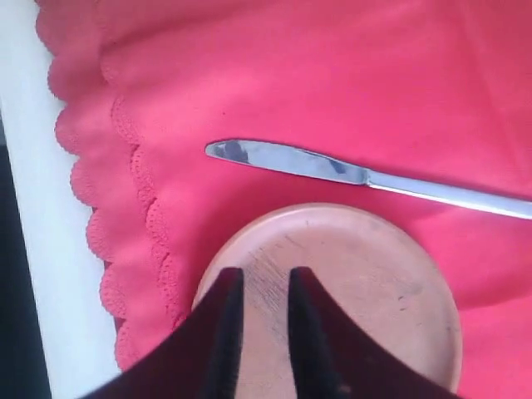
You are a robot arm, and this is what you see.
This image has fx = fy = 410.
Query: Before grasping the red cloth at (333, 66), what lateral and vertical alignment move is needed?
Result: Approximately 46 mm to the right and 51 mm up.
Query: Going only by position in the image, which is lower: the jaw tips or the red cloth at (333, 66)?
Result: In the image, the jaw tips appear lower than the red cloth at (333, 66).
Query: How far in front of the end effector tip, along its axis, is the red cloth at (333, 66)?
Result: The red cloth at (333, 66) is 176 mm ahead.
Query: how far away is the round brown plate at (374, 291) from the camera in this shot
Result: Approximately 227 mm.
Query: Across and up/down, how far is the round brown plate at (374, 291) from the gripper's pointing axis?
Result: The sideways and vertical offset from the gripper's axis to the round brown plate at (374, 291) is 60 mm to the right and 62 mm down.
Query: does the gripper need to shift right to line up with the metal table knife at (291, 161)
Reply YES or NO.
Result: YES
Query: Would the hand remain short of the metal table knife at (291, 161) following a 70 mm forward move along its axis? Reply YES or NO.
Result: YES
